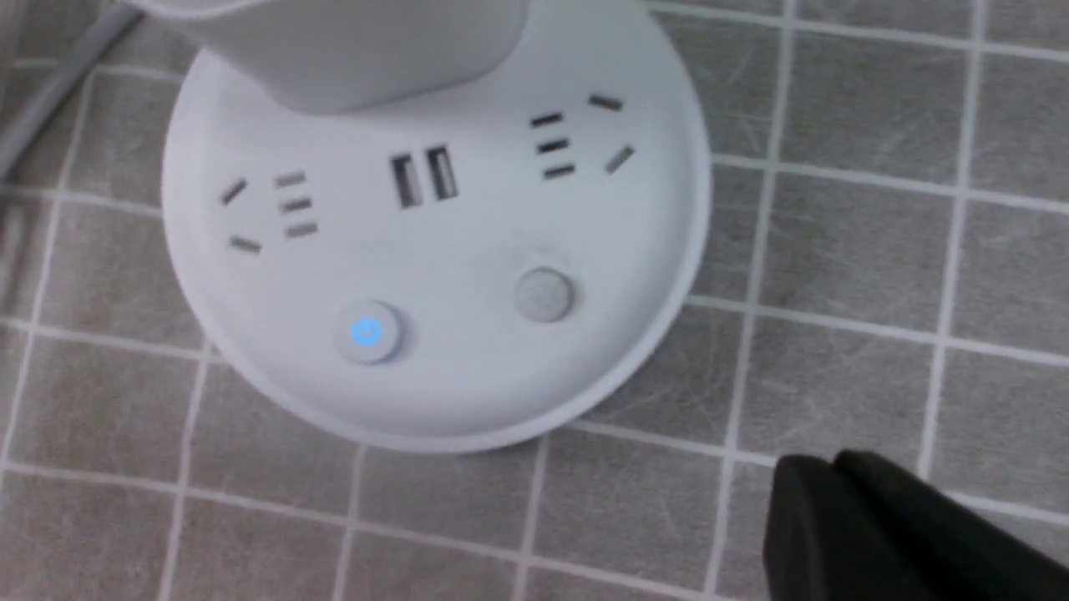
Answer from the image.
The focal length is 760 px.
Give your best guess for how wide the plain grey button at (543, 293) is. (Unit: millimetres) Digits only.
13
How long would a straight line from the blue-lit button at (367, 333) to the plain grey button at (543, 293) be (millimetres)? Digits only.
41
